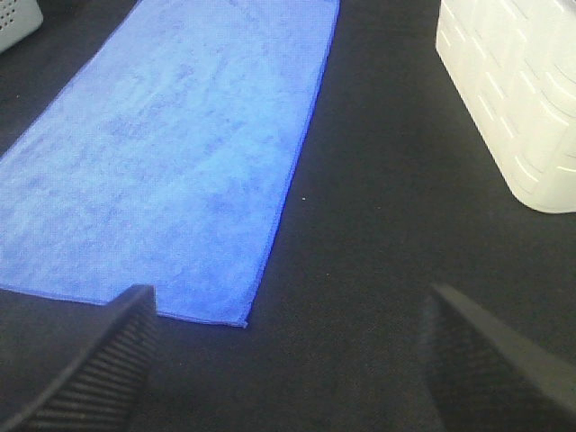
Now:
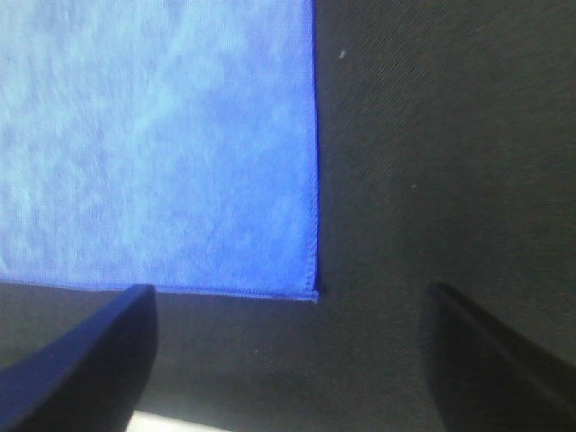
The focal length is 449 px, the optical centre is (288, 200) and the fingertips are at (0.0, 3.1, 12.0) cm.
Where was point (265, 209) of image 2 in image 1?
[225, 267]
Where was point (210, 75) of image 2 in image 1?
[218, 186]
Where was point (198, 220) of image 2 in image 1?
[171, 265]
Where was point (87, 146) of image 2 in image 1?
[103, 202]
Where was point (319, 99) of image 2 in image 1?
[284, 215]
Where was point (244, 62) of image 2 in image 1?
[243, 185]
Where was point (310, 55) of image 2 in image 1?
[285, 193]
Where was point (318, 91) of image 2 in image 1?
[284, 211]
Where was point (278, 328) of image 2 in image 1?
[203, 350]
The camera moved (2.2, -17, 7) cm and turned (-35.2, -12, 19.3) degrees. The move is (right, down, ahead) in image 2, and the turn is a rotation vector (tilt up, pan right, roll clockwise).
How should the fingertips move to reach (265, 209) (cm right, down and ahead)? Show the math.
Same point in image 1: (225, 267)
Lens distortion: small
Corrected for the turn = (225, 267) rotated by (35.2, 12, -19.3) degrees = (297, -18)
Parallax in y = -18 - 209 = -227 px
Pixels from centre = -18 - 200 = -218 px
Depth = (focal length · move down - pixels from centre · move ahead) / parallax = (449 · (-17) - (-218) · 7) / (-227) = (-7633 - (-1526)) / (-227) = -6107 / (-227) = 26.9 cm
Right of the camera = (x - centre x) · depth / focal length = (265 - 288) · 26.9 / 449 = -1.4 cm
Down from the camera = (y - centre y) · depth / focal length = (209 - 200) · 26.9 / 449 = 0.5 cm
Offset = (right, down, depth) - fingertips = (-1.4, 0.5, 26.9) - (0.0, 3.1, 12.0) = (-1.4, -2.6, 14.9) cm
Between the fingers? no
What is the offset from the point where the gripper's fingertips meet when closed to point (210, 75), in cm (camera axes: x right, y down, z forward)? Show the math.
Same point in image 1: (218, 186)
Lens distortion: small
Corrected for the turn = (218, 186) rotated by (35.2, 12, -19.3) degrees = (254, -115)
Parallax in y = -115 - 75 = -190 px
Pixels from centre = -115 - 200 = -315 px
Depth = (focal length · move down - pixels from centre · move ahead) / parallax = (449 · (-17) - (-315) · 7) / (-190) = (-7633 - (-2205)) / (-190) = -5428 / (-190) = 28.6 cm
Right of the camera = (x - centre x) · depth / focal length = (210 - 288) · 28.6 / 449 = -5.0 cm
Down from the camera = (y - centre y) · depth / focal length = (75 - 200) · 28.6 / 449 = -8.0 cm
Offset = (right, down, depth) - fingertips = (-5.0, -8.0, 28.6) - (0.0, 3.1, 12.0) = (-5.0, -11.1, 16.6) cm
Between the fingers? no
